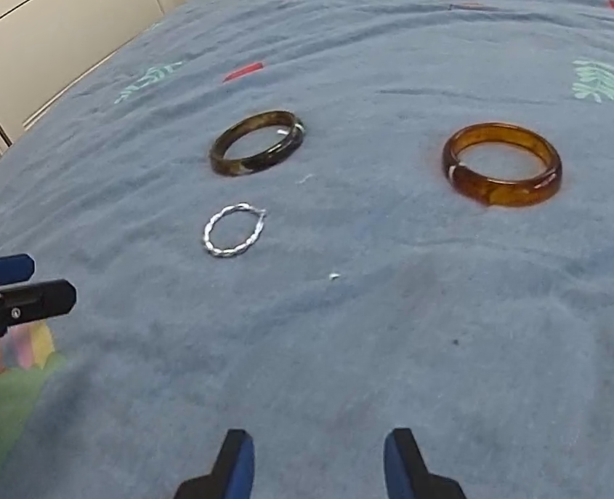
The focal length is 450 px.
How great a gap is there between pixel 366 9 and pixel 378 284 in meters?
0.46

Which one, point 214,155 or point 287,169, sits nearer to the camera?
point 287,169

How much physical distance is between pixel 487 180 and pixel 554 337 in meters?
0.10

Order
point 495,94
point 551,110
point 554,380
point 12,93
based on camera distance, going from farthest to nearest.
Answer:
point 12,93 > point 495,94 > point 551,110 > point 554,380

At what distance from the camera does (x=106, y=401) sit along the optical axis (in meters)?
0.22

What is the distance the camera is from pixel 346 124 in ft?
1.08

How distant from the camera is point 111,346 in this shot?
24.7 centimetres

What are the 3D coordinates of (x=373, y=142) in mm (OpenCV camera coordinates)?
(46, -75, 304)

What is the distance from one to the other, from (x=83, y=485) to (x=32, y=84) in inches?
46.05

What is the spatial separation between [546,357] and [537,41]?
379 millimetres

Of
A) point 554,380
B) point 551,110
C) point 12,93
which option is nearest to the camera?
point 554,380

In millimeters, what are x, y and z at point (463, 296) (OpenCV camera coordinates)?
(74, 21, 201)

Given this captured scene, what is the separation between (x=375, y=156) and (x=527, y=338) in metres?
0.16

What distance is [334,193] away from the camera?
276 millimetres

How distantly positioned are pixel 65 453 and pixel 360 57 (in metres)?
0.41

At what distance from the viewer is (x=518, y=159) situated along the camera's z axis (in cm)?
26.0

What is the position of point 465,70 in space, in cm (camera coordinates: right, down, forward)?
(13.8, -16.5, 36.1)

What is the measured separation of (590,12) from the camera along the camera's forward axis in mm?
446

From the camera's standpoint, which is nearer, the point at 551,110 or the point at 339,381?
the point at 339,381

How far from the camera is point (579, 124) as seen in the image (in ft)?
0.91

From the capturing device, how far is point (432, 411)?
16.8cm

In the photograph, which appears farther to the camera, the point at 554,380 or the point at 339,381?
the point at 339,381

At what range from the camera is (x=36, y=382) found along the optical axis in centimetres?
24.5
